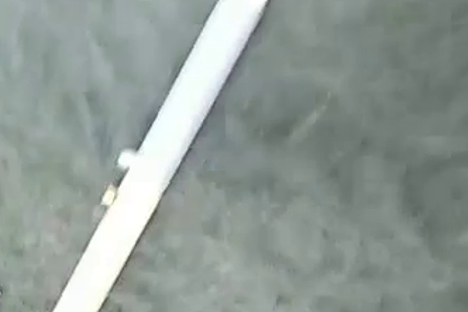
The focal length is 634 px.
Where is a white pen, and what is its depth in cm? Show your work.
Position in the image: (164, 151)
Edges: (144, 136), (184, 159)
Apparent size = sqrt((184 - 144)^2 + (159 - 136)^2) = 46 px
True size ≈ 1.3 cm
Depth = focal length * true size / apparent size = 634 * 1.3 / 46 = 17.9 cm
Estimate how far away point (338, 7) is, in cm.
17.8
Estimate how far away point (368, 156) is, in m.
0.188
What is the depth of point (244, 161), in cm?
18.8
